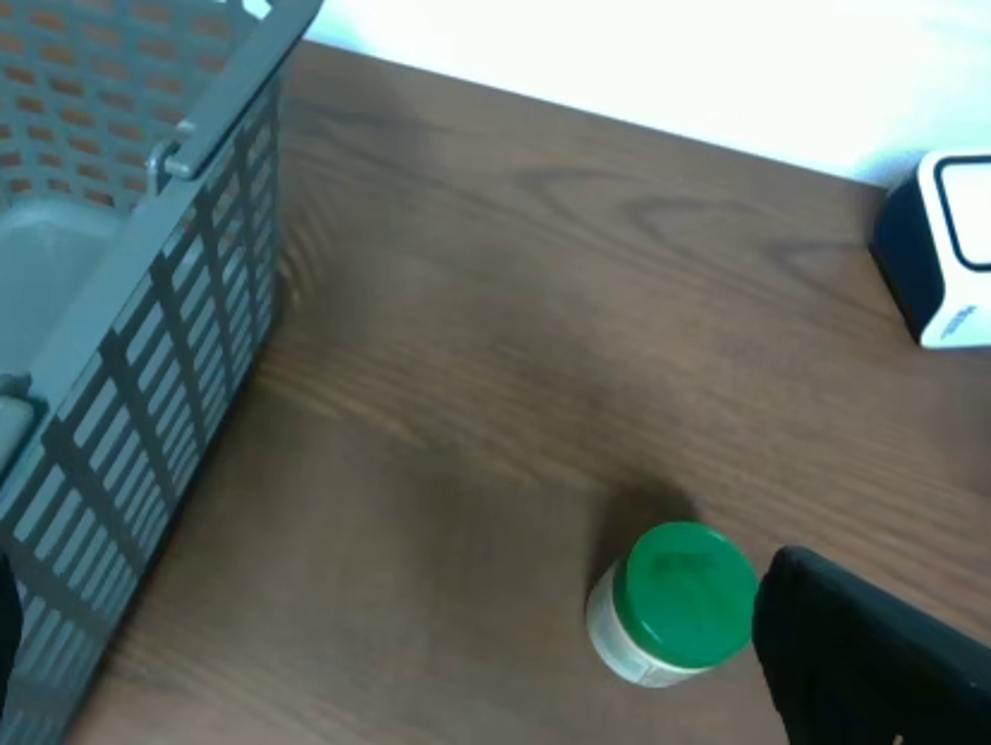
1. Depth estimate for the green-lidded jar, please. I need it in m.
around 0.373 meters
